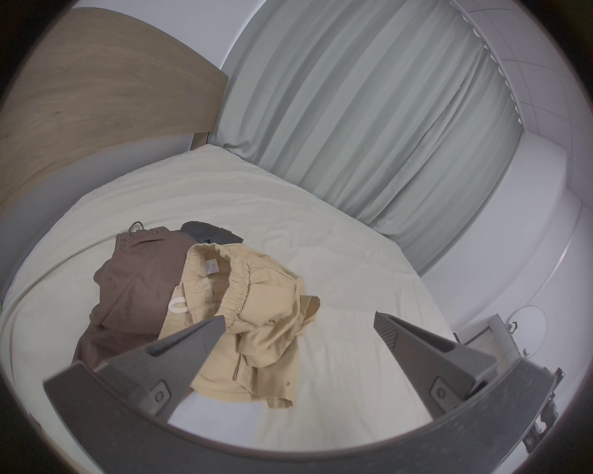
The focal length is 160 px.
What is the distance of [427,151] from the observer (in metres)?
0.953

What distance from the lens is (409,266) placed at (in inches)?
48.12

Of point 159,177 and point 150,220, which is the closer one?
point 150,220

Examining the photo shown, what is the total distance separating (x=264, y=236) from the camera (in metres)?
0.513

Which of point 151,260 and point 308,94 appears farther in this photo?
point 308,94

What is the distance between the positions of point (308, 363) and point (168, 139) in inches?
39.39

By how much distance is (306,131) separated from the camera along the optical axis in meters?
0.963

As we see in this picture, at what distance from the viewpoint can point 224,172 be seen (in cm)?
70.7

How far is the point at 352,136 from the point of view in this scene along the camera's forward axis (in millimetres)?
975

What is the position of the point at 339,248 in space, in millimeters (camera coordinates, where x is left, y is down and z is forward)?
(-202, 53, 734)

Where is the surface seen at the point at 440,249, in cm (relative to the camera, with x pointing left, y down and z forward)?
(-178.2, 15.1, 155.9)

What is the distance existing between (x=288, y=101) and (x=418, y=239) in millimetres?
1808

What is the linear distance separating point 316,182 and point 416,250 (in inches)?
55.87

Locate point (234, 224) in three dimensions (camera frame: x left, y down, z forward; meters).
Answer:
(0.191, -0.040, 0.479)

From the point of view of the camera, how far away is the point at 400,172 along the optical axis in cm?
110.0

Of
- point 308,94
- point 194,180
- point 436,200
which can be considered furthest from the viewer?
point 436,200

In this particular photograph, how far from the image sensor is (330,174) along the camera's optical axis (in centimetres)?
115.1

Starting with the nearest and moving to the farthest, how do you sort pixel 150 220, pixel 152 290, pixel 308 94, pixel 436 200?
pixel 152 290 → pixel 150 220 → pixel 308 94 → pixel 436 200

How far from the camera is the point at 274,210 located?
68.0 centimetres

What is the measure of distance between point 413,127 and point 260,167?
1.219 meters

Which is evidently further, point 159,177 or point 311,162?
point 311,162

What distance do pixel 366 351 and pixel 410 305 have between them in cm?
50.9

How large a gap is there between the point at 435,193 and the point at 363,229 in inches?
32.99
